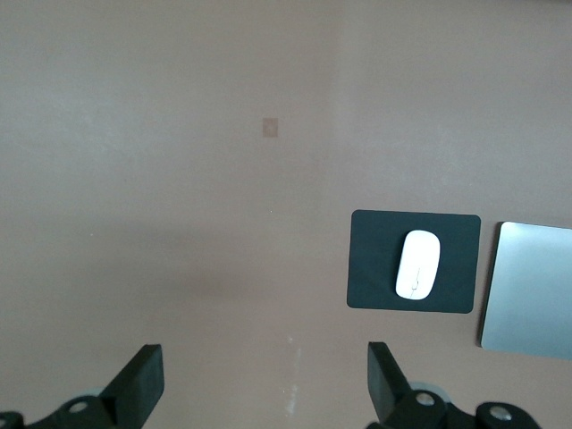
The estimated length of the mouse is 4 in.
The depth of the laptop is 22 in.
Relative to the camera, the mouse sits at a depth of 22 in.
